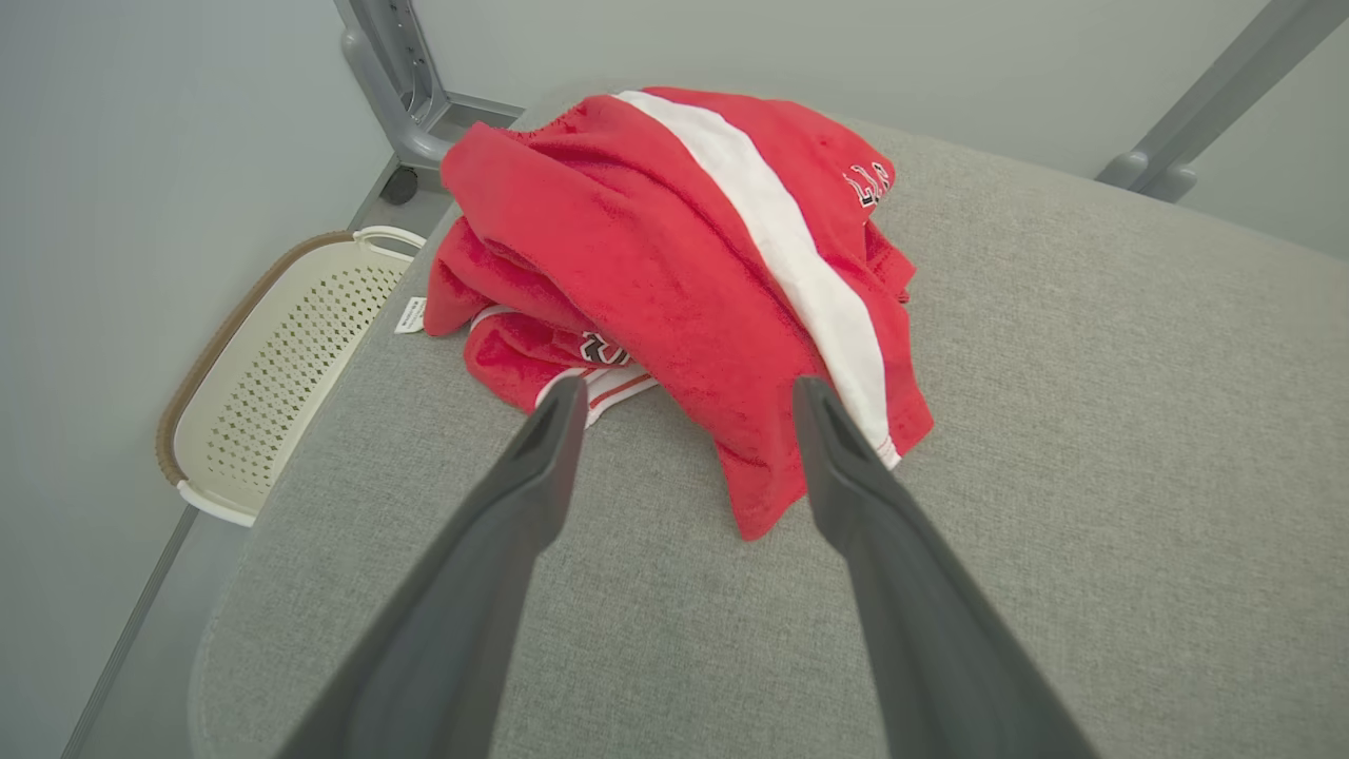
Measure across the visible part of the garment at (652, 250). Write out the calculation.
Actual size ≈ 26.8 cm
Edges: (461, 141), (927, 409)
Size in pixels = √((927 − 461)² + (409 − 141)²) = 538 px
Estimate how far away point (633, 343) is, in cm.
19.5
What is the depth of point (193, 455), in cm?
46.3
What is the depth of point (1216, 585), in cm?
23.1
